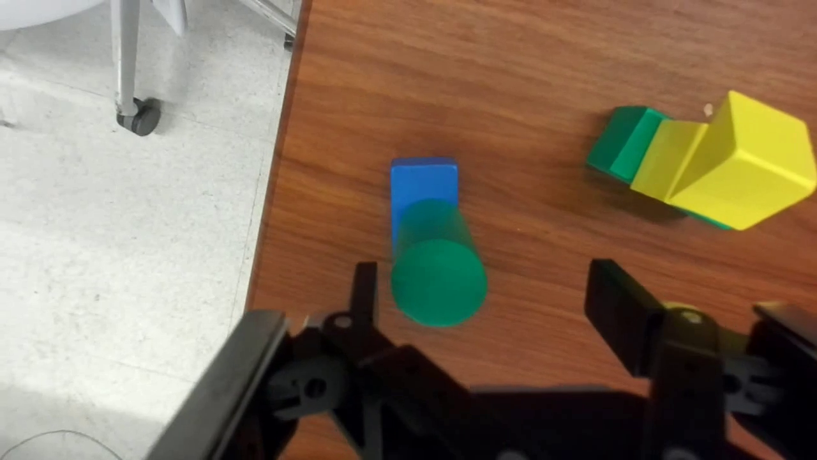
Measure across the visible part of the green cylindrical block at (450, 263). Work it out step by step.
Actual span ~ 2.5 cm
Opposite edges: (394, 263), (481, 263)
Span in pixels = 481 - 394 = 87 px
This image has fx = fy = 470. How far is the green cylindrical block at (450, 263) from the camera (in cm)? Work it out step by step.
Depth = focal length * actual span / span in pixels = 470 * 2.5 / 87 = 13.5 cm
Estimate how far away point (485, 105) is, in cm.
21.4
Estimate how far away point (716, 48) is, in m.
0.204
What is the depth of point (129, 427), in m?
1.143
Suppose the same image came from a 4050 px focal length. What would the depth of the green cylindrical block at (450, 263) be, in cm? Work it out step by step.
Depth = focal length * actual span / span in pixels = 4050 * 2.5 / 87 = 116.4 cm
